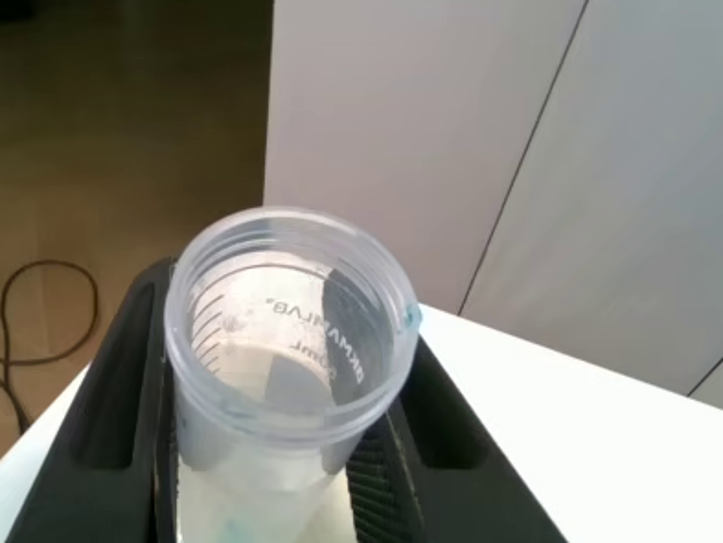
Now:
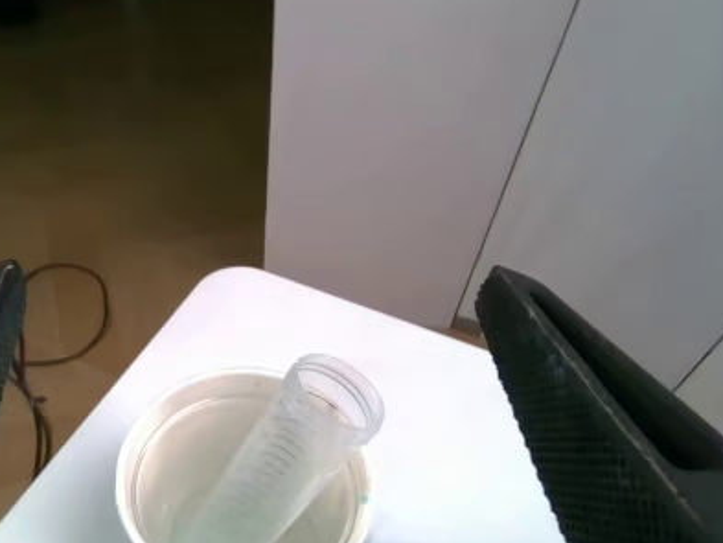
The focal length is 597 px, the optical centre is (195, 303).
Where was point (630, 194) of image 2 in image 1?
[644, 193]
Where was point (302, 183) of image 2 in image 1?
[302, 177]
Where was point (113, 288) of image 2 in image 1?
[103, 286]
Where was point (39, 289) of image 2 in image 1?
[26, 287]
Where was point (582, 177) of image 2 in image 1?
[594, 175]
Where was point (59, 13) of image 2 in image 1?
[56, 10]
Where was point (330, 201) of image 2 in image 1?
[330, 197]
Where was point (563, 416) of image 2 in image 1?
on the gripper
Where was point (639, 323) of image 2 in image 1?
[650, 329]
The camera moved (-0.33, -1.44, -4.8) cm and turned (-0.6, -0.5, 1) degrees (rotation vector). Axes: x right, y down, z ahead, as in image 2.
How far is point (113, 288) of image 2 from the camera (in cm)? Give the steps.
Match in image 1: (103, 286)
Lens distortion: small
Without the rotation = (103, 286) rotated by (0.6, 0.5, -1) degrees = (108, 281)
Parallax in y = 281 - 288 = -7 px, too small to triangulate
Depth by eye: about 145.6 cm
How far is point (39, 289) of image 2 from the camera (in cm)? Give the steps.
Match in image 1: (26, 287)
Lens distortion: small
Without the rotation = (26, 287) rotated by (0.6, 0.5, -1) degrees = (31, 284)
Parallax in x = 31 - 39 = -8 px, too small to triangulate
Depth by eye: about 146.7 cm
